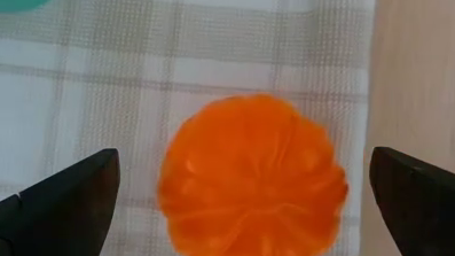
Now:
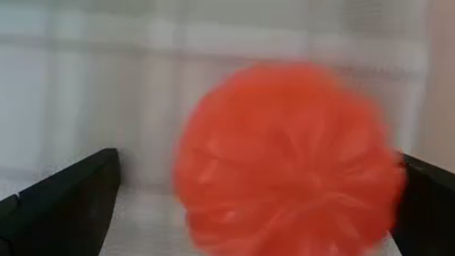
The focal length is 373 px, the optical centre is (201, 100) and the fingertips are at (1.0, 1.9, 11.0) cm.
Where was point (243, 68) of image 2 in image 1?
[221, 94]
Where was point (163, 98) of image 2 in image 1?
[152, 121]
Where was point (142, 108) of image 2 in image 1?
[133, 130]
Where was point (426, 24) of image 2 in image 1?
[372, 60]
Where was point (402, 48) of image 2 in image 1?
[351, 79]
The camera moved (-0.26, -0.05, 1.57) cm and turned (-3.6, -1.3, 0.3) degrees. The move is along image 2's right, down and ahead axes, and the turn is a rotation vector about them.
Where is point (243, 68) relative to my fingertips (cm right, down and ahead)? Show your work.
In image 1: (221, 94)
Lens distortion: small
With the camera's turn undone = (221, 94) rotated by (3.6, 1.3, -0.3) degrees = (229, 70)
Parallax in x = 229 - 243 = -14 px
Pixels from centre = 229 - 201 = 28 px
Depth = (focal length · move right - pixels from centre · move ahead) / parallax = (373 · (-0.26) - 28 · 1.57) / (-14) = (-96.98 - 43.96) / (-14) = -140.94 / (-14) = 10.1 cm
Right of the camera = (x - centre x) · depth / focal length = (243 - 201) · 10.1 / 373 = 1.1 cm
Down from the camera = (y - centre y) · depth / focal length = (68 - 100) · 10.1 / 373 = -0.9 cm
Offset = (right, down, depth) - fingertips = (1.1, -0.9, 10.1) - (1.0, 1.9, 11.0) = (0.1, -2.8, -0.9) cm
Is that point where the fingertips would close? no
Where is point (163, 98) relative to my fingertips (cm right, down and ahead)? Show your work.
In image 1: (152, 121)
Lens distortion: small
With the camera's turn undone = (152, 121) rotated by (3.6, 1.3, -0.3) degrees = (161, 98)
Parallax in x = 161 - 163 = -2 px, too small to triangulate
Depth by eye ≈ 10.6 cm
Right of the camera = (x - centre x) · depth / focal length = (163 - 201) · 10.6 / 373 = -1.1 cm
Down from the camera = (y - centre y) · depth / focal length = (98 - 100) · 10.6 / 373 = -0.1 cm
Offset = (right, down, depth) - fingertips = (-1.1, -0.1, 10.6) - (1.0, 1.9, 11.0) = (-2.1, -2.0, -0.4) cm
Is that point where the fingertips would close? no
